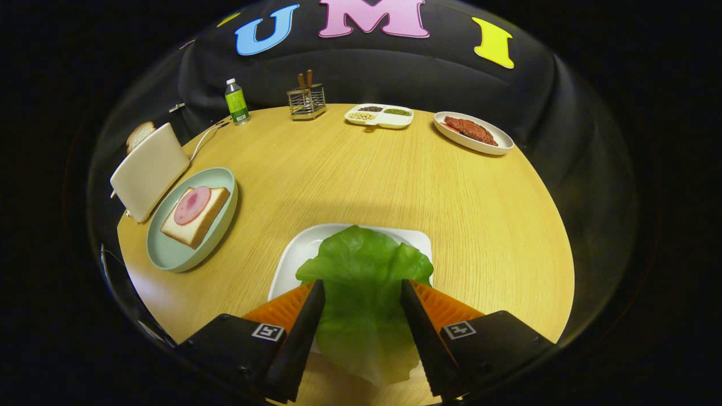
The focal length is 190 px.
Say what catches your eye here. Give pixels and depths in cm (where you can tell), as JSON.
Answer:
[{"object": "toaster", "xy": [148, 170]}, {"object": "wooden table", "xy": [394, 185], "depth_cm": 25.3}, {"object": "divided dish", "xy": [379, 115], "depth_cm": 40.8}, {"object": "ham slice", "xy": [192, 205]}, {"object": "pale green plate", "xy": [171, 256]}, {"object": "bottle", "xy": [236, 101], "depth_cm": 43.7}]

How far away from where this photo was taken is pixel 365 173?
27.6 centimetres

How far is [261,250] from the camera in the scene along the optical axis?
0.190m

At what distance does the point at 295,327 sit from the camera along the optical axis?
0.245 ft

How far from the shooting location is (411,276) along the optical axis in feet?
0.468

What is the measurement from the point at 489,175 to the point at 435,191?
4.93 inches

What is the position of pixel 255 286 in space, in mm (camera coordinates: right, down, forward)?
(-114, 100, 158)

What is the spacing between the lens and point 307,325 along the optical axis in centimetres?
8.7

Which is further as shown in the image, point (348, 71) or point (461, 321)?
point (348, 71)

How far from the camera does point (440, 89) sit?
47.5 centimetres

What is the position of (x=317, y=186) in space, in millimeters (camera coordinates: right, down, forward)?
(-62, -27, 262)

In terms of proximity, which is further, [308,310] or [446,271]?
[446,271]

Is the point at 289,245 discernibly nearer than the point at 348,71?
Yes

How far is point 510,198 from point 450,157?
0.441ft

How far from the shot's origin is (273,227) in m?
0.213

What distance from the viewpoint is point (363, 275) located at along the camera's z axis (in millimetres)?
143

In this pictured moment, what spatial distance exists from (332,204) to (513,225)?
24.5 centimetres

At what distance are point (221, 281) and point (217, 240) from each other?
2.27 inches
